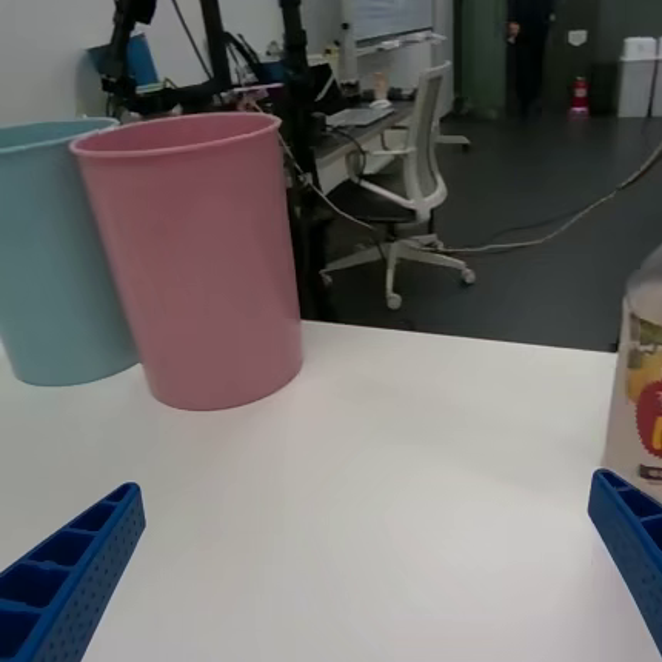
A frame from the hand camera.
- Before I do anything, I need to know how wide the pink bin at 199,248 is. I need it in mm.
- ~141 millimetres
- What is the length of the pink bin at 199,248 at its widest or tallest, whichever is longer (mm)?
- ~267 millimetres
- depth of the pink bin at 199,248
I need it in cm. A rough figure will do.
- ~45 centimetres
